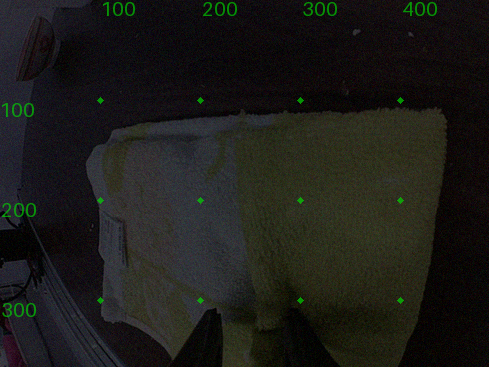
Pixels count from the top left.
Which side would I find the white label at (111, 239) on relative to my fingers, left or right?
Left.
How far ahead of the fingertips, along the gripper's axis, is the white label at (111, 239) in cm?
Roughly 5.2 cm.
